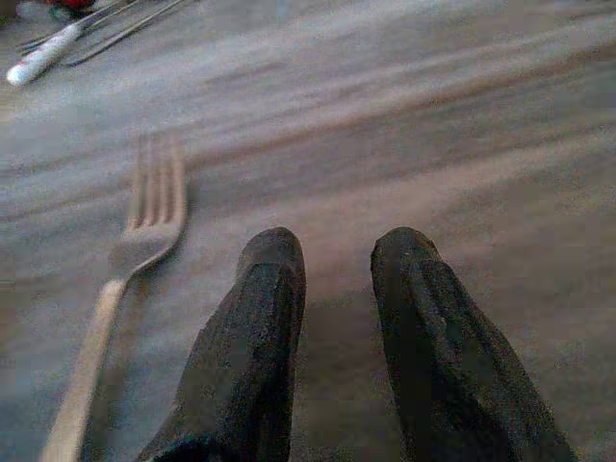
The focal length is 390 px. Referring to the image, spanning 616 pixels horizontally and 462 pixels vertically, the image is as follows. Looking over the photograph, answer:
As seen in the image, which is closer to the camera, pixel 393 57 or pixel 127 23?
pixel 393 57

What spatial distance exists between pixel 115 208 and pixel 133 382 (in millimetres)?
69

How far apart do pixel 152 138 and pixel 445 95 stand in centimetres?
12.5

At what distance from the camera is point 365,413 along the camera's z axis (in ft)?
0.265

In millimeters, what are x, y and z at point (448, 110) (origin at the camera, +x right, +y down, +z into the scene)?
(52, -43, 145)

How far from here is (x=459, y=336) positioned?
65 millimetres

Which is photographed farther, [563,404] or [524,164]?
[524,164]

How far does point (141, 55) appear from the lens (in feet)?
0.825

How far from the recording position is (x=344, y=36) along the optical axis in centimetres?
20.2

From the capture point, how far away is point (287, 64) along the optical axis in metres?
0.194

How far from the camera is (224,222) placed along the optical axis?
0.137 metres

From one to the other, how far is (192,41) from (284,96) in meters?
0.115

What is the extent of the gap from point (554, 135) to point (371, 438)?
109 millimetres

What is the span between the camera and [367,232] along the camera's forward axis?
4.74 inches

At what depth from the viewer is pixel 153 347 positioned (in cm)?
10.5

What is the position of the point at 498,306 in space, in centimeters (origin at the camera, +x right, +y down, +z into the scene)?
(4.5, 1.9, 9.3)

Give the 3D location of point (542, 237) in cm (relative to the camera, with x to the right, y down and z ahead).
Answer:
(6.2, 0.3, 10.2)

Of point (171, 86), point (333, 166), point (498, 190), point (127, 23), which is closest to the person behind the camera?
point (498, 190)

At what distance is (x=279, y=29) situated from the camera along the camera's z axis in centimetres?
22.8

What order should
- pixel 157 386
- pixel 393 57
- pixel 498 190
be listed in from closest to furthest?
1. pixel 157 386
2. pixel 498 190
3. pixel 393 57

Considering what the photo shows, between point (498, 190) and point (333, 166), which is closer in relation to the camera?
point (498, 190)

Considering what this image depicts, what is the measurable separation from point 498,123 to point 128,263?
132 millimetres

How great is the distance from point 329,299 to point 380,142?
6.8 centimetres
